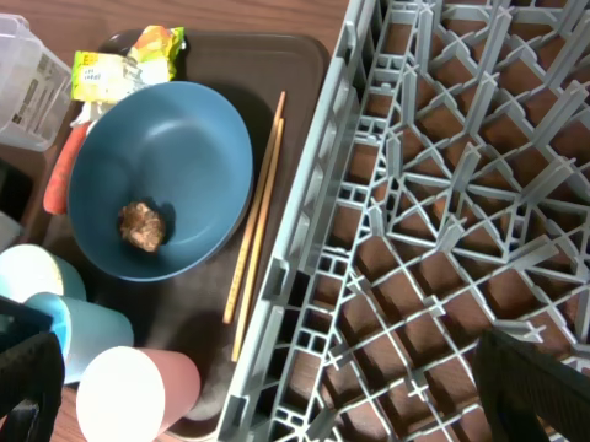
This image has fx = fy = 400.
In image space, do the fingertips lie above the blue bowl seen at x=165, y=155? No.
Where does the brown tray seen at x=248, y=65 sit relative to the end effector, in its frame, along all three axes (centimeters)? Left 2.8 cm, then up 4.3 cm, then forward 39.9 cm.
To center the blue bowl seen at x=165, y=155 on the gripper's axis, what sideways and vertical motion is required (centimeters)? Left 11.9 cm, then down 4.7 cm.
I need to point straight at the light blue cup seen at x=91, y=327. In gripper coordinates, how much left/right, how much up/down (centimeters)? Left 15.7 cm, then down 15.6 cm.
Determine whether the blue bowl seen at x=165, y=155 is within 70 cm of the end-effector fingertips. Yes.
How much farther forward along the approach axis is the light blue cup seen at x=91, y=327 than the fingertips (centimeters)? Around 20.0 cm.
